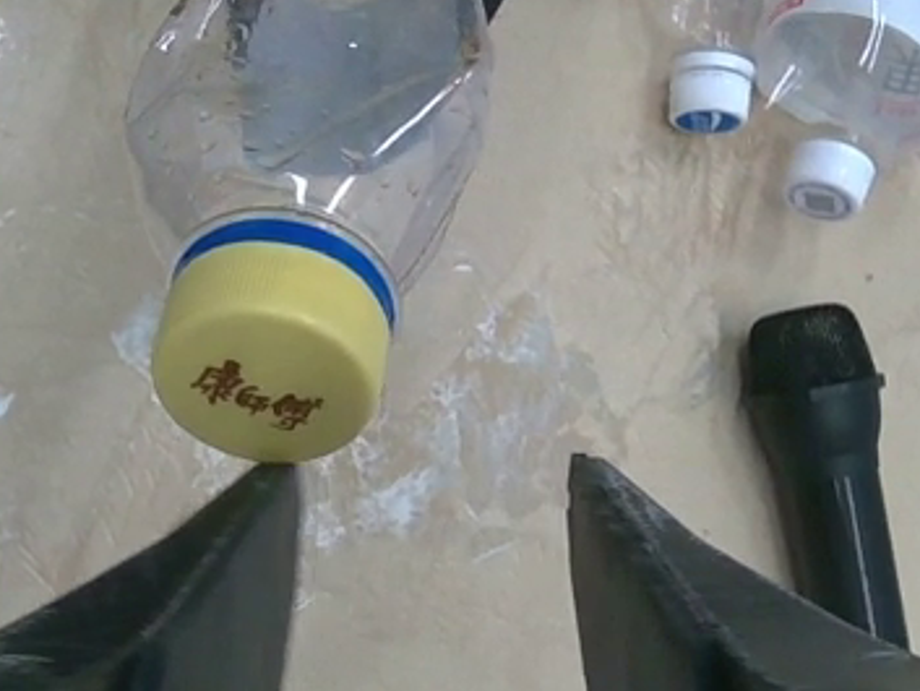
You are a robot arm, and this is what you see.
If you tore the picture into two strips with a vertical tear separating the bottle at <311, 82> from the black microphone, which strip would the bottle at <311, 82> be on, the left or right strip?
left
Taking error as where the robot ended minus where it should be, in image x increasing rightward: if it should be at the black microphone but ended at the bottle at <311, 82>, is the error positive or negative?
negative
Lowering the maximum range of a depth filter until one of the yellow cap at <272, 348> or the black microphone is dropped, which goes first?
the black microphone
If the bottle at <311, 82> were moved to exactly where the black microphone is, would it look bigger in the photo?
no
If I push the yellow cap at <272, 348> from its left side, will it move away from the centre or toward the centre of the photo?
toward the centre
